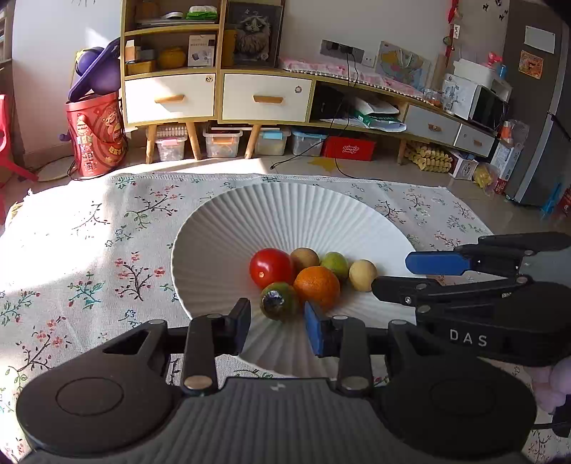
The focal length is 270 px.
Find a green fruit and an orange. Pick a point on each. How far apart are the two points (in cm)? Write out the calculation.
Green fruit: pixel (278, 300), depth ≈ 17.2 cm
Orange: pixel (316, 284), depth ≈ 19.1 cm
Difference across the image ≈ 2.9 cm
Depth difference = 19.1 − 17.2 = 1.9 cm
Total distance = √(difference across the image² + depth difference²) = √(2.9² + 1.9²) = 3.5 cm
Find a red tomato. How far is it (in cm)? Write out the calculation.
Pixel: (270, 265)
Opposite edges: (249, 270), (293, 264)
Span in the image = √((293 − 249)² + (270 − 264)²) = 44 px
True span ≈ 3.4 cm
Depth = focal length × true span ÷ span in the image = 270 × 3.4 ÷ 44 = 20.9 cm
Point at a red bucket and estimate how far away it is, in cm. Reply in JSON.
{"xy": [94, 118], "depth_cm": 78.8}
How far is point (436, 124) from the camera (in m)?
1.199
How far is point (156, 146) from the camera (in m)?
1.030
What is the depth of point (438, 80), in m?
1.254
